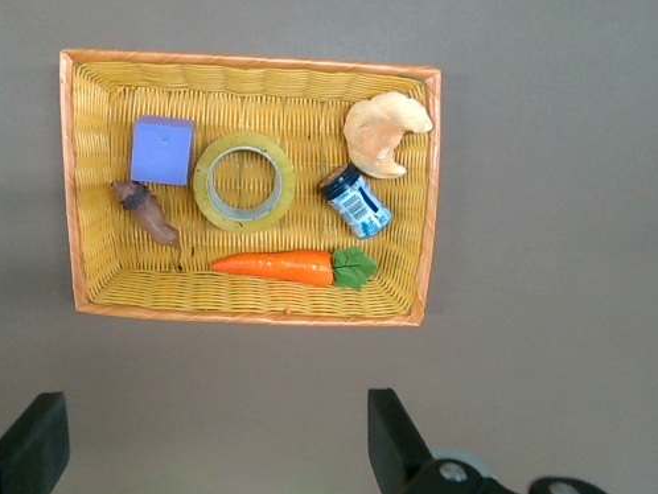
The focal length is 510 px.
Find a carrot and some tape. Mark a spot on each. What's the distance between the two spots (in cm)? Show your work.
Carrot: pixel (348, 268), depth ≈ 57.7 cm
Tape: pixel (237, 219), depth ≈ 56.5 cm
Gap in the image plane ≈ 13.6 cm
Depth gap = 57.7 - 56.5 = 1.2 cm
Straight-line distance = √(gap in the image plane² + depth gap²) = √(13.6² + 1.2²) = 13.7 cm
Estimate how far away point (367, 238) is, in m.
0.60
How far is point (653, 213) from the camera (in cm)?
60.4
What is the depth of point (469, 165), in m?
0.59
